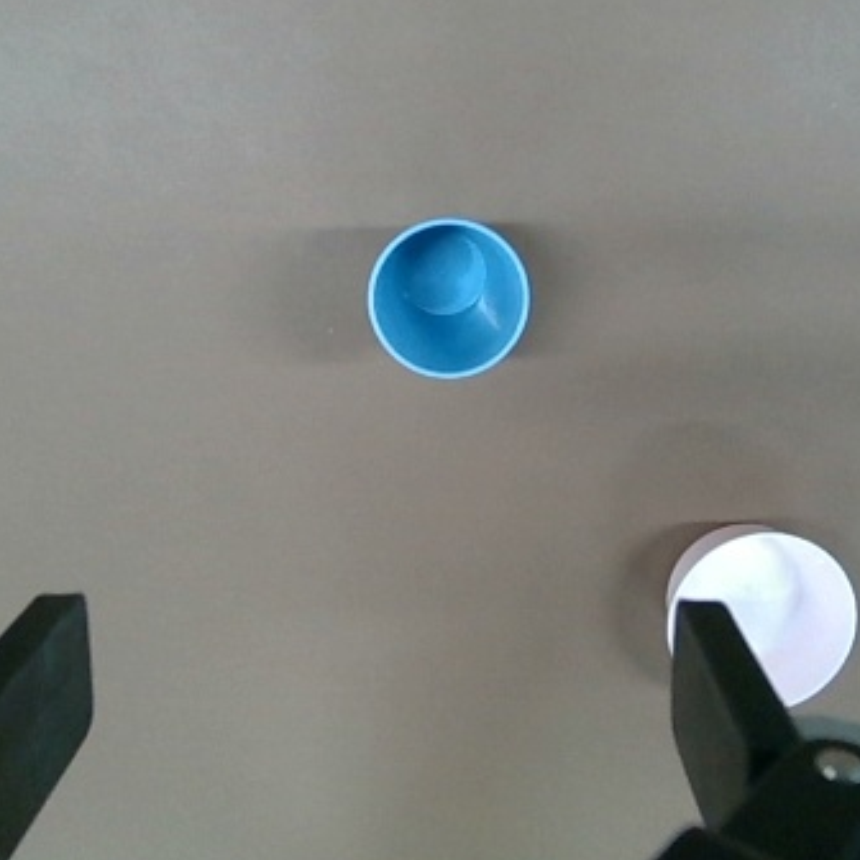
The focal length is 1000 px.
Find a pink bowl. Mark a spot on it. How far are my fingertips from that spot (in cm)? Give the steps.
Where the fingertips would meet: at (380, 660), depth ≈ 16.4 cm
Pink bowl: at (769, 607), depth ≈ 64.4 cm
Ahead = object depth - fingertip depth = 64.4 - 16.4 = 48.0 cm
Right of the fingertips ≈ 22.3 cm
Down from the fingertips ≈ 14.8 cm
Total distance = sqrt(ahead^2 + right^2 + down^2) = sqrt(48.0^2 + 22.3^2 + 14.8^2) = 55.0 cm
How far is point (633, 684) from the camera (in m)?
0.664
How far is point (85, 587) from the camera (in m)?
0.640
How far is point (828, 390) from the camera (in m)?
0.639
